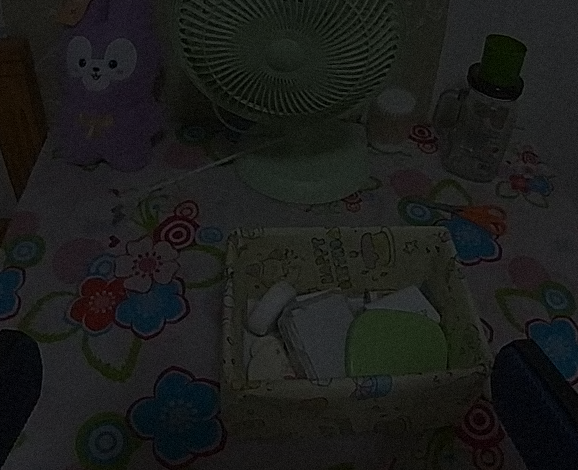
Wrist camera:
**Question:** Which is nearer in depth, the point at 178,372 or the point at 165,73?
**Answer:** The point at 178,372.

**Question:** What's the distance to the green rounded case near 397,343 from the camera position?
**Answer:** 43.1 cm.

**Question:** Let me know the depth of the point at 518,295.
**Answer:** 55.4 cm.

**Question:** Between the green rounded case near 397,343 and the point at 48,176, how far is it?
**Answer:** 48.1 cm.

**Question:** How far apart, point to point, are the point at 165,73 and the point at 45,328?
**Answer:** 38.3 cm.

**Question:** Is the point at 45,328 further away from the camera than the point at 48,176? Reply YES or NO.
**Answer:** NO.

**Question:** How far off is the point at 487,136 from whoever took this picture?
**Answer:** 63.8 cm.

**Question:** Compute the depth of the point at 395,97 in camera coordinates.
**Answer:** 68.9 cm.

